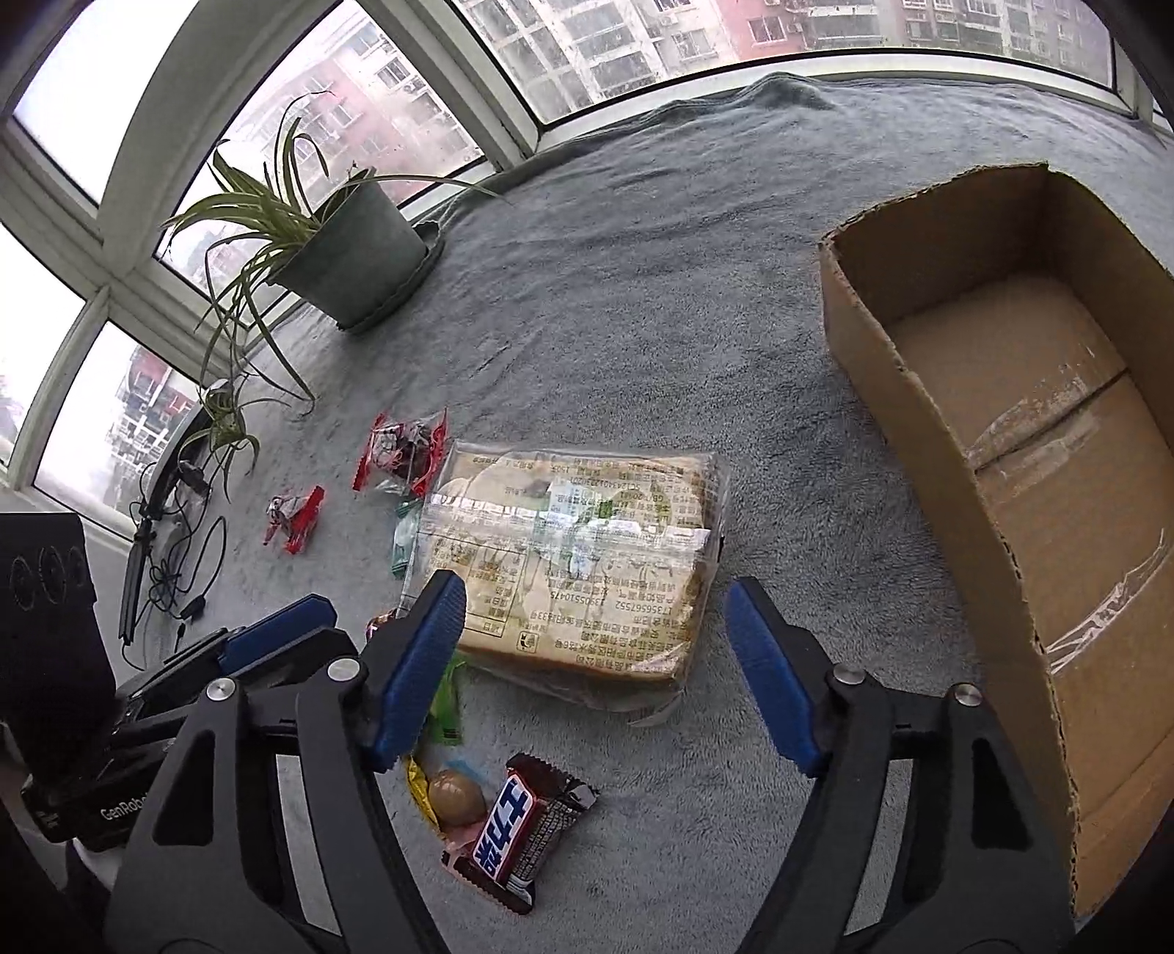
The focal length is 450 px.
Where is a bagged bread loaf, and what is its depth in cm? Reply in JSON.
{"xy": [585, 558], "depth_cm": 15.0}
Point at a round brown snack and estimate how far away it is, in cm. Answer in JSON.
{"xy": [458, 803], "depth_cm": 15.3}
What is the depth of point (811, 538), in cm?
15.3
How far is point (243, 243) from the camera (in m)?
0.514
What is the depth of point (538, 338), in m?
0.270
